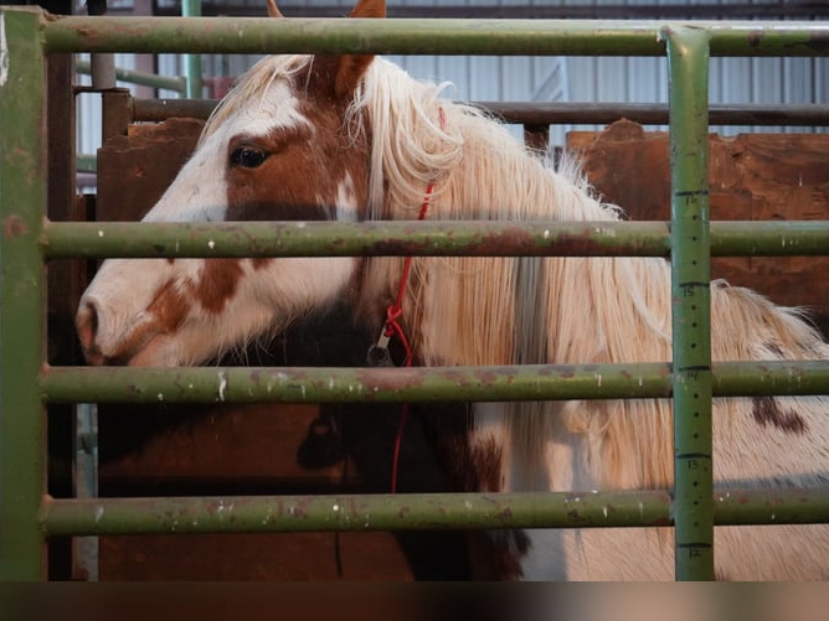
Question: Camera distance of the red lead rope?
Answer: 1.9 m

